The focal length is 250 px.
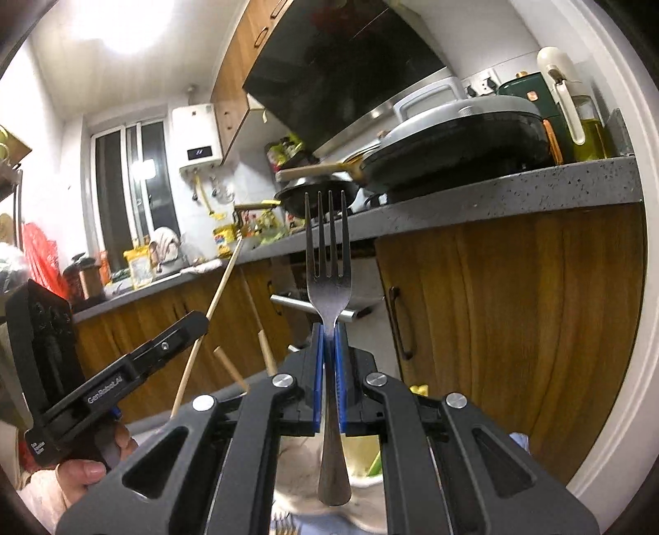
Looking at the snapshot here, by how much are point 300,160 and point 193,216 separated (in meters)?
0.909

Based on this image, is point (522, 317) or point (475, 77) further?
point (475, 77)

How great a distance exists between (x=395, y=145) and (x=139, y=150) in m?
2.247

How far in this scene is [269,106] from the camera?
111.4 cm

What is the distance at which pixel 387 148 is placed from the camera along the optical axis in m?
0.285

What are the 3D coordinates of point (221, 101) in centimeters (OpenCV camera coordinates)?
(-75.9, -122.2, 141.2)

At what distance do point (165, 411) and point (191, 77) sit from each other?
2439 millimetres

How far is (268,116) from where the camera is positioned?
1.198 metres

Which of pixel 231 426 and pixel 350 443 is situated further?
pixel 350 443

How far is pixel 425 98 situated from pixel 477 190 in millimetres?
197

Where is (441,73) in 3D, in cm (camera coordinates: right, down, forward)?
(38.5, -65.7, 58.9)

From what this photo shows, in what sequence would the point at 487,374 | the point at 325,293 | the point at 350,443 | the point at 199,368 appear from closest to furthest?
the point at 325,293 < the point at 350,443 < the point at 487,374 < the point at 199,368

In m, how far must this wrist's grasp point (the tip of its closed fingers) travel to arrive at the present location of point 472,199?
0.235

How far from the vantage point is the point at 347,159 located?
2.165 ft

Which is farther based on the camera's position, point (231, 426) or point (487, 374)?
point (487, 374)

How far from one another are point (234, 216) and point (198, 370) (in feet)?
3.519

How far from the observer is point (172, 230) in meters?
1.708

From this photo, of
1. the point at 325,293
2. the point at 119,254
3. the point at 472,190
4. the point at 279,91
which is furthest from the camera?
the point at 119,254

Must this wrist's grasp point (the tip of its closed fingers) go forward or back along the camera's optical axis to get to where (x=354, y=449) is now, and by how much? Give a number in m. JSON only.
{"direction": "forward", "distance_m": 0.053}

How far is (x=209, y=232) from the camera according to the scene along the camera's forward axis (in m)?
1.699

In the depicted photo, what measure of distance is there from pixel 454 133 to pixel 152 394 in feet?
5.271

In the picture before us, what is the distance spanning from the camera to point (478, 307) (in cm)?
30.9

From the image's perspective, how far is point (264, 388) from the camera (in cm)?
7.3

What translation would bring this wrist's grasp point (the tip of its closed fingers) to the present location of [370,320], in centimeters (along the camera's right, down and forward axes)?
(9.3, 7.2, 40.1)

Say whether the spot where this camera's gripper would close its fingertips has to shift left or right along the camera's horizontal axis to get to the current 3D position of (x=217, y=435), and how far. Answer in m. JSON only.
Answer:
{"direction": "left", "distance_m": 0.033}

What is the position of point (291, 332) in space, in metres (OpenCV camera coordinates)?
(-0.140, 0.252, 0.996)

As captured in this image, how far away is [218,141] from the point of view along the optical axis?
1627 mm
